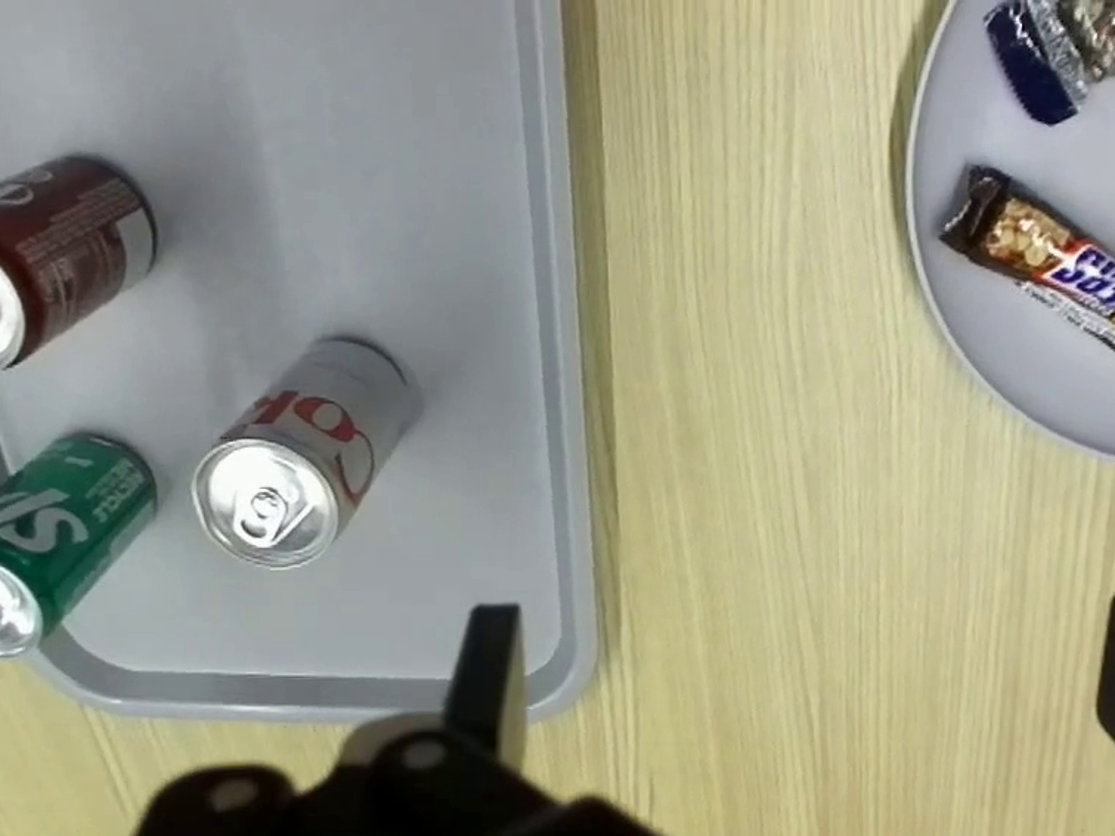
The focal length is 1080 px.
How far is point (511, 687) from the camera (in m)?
0.135
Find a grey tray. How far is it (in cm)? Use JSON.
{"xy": [365, 148], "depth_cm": 43.2}
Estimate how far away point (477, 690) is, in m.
0.130
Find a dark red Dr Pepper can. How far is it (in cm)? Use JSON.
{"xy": [18, 266], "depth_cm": 36.8}
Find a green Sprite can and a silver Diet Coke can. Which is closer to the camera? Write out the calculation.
Green Sprite can: at (43, 538), depth ≈ 44.1 cm
Silver Diet Coke can: at (313, 449), depth ≈ 39.1 cm
Comparison: 39.1 < 44.1
Answer: silver Diet Coke can
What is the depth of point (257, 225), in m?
0.452
